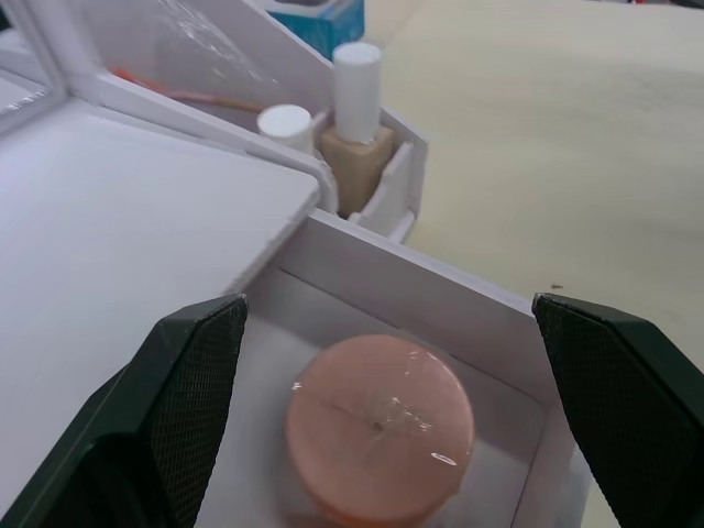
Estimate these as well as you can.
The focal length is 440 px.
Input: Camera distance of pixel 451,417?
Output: 11.4 centimeters
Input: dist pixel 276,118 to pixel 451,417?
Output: 13.7 centimeters
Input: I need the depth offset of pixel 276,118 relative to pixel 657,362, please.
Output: 12.0 centimeters
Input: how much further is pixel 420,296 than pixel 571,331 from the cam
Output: 6.0 centimeters
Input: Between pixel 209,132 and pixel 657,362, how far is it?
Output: 15.4 centimeters
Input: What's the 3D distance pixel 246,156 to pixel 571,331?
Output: 12.3 centimeters
